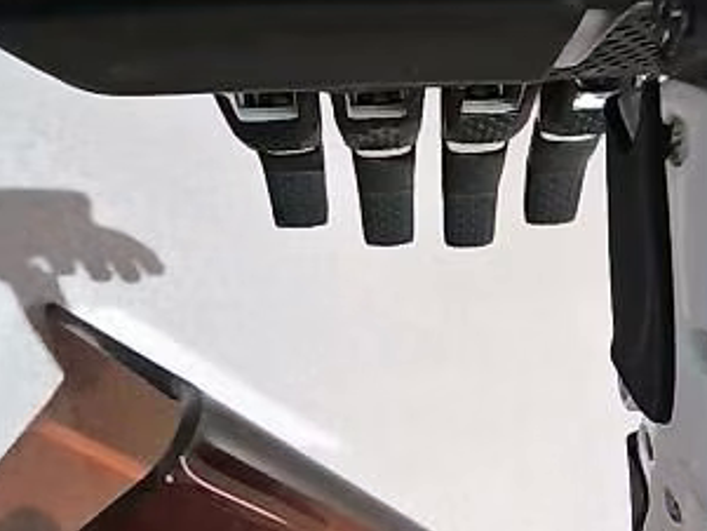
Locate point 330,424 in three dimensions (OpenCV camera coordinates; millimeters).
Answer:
(-22, 153, 737)

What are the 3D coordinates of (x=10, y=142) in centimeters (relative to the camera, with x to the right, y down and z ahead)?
(-25.4, -9.2, 59.6)

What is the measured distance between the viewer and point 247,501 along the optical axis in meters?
0.300

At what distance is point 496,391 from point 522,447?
0.080 meters

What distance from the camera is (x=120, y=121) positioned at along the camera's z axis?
2.118 ft

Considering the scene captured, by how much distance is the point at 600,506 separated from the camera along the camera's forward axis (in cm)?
95.0

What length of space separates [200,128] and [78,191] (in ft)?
0.399

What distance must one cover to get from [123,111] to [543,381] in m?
0.562

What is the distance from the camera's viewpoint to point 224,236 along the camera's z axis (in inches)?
27.20

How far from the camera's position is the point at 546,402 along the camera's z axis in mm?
910

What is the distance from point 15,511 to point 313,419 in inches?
10.25

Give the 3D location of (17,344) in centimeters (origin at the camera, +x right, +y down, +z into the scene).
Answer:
(-24.7, 5.8, 58.6)

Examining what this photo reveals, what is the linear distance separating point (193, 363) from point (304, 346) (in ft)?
0.362

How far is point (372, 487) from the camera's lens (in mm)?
759

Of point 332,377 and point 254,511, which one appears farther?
point 332,377

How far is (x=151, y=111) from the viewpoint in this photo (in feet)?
2.169

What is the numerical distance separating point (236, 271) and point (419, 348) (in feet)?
0.737

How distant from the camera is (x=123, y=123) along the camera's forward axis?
0.647m

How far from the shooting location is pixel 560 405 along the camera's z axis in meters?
0.922
